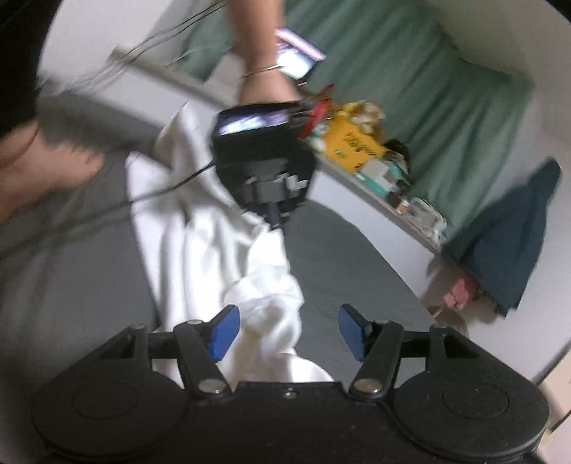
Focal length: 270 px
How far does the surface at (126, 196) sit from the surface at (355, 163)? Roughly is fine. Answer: 118cm
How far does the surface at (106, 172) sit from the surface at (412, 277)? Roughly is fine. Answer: 152cm
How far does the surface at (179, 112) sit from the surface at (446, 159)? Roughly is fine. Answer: 155cm
